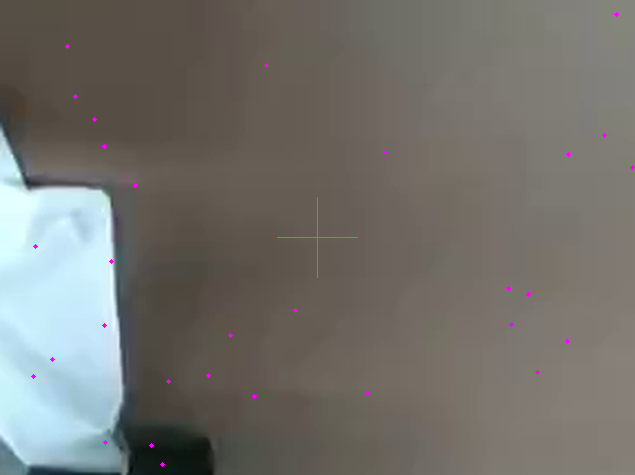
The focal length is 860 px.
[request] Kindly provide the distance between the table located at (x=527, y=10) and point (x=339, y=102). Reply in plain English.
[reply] In the real scene, the table located at (x=527, y=10) and point (x=339, y=102) are separated by 3.5 cm, point to point.
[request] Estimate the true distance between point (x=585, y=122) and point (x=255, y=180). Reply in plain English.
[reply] As the crow flies, point (x=585, y=122) to point (x=255, y=180) is 5.9 cm.
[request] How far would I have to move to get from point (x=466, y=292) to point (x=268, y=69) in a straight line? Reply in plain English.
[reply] From point (x=466, y=292) to point (x=268, y=69) it is 5.8 cm.
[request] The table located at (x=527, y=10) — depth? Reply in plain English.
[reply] The camera is separated from the table located at (x=527, y=10) by 15.0 cm.
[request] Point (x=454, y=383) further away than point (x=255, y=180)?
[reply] yep
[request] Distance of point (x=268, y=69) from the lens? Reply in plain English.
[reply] Along the camera's viewing axis, point (x=268, y=69) is 14.5 cm out.
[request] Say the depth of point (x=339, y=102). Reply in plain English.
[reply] Point (x=339, y=102) appears at a camera distance of 14.9 cm.
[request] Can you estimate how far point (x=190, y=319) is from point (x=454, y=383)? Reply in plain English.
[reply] From point (x=454, y=383) to point (x=190, y=319) it is 5.4 cm.
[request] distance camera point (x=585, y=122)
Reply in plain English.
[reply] The distance from the camera to point (x=585, y=122) is 16.0 cm.
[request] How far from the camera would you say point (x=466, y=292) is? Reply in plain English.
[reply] Looking through the camera, point (x=466, y=292) is about 16.8 cm away.
